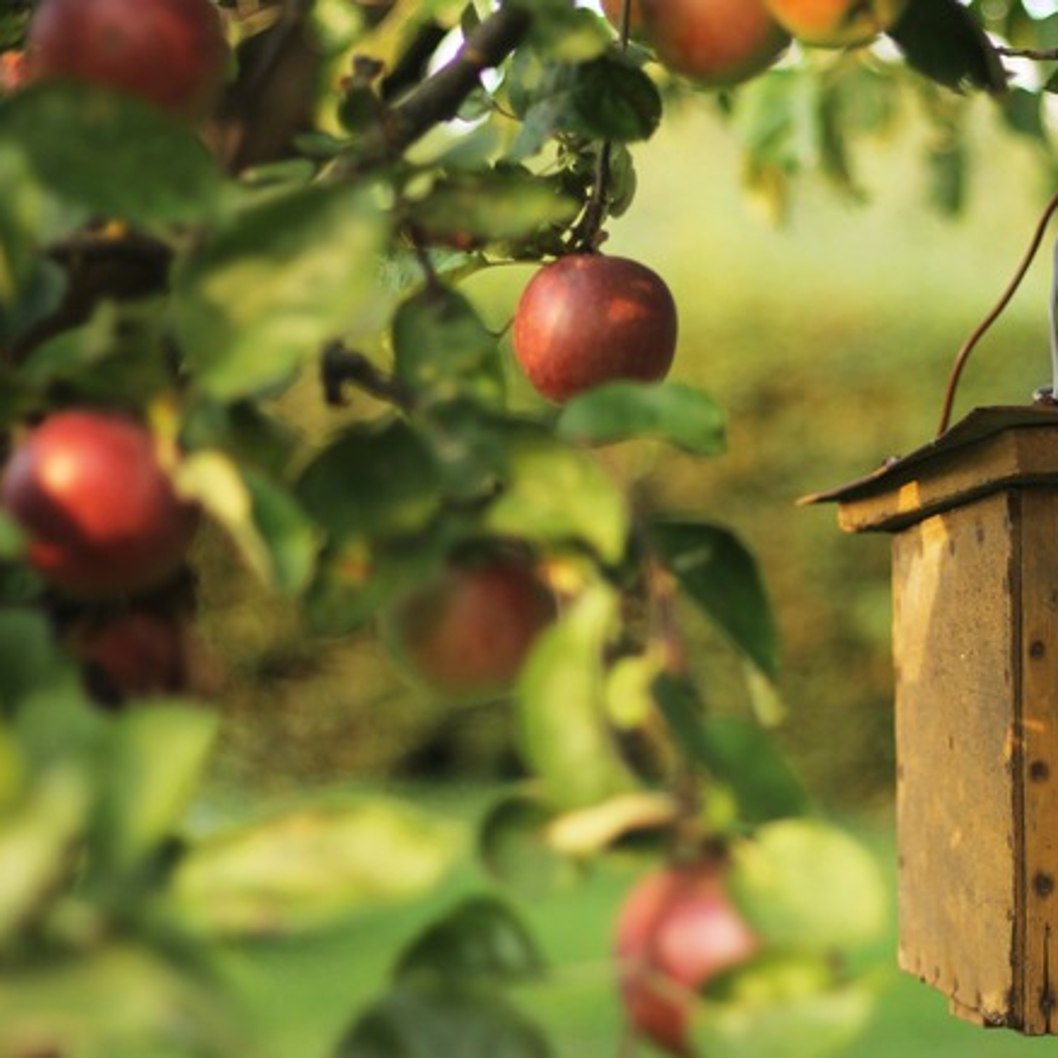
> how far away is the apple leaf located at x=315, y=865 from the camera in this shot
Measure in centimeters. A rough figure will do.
89 cm
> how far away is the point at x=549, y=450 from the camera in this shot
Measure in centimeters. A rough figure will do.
95 cm
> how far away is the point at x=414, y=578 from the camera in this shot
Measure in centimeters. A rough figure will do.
98 cm
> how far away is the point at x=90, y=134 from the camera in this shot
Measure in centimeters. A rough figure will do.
91 cm
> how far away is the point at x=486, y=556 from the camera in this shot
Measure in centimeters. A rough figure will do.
100 cm
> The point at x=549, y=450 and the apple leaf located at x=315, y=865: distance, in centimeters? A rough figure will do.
14 cm
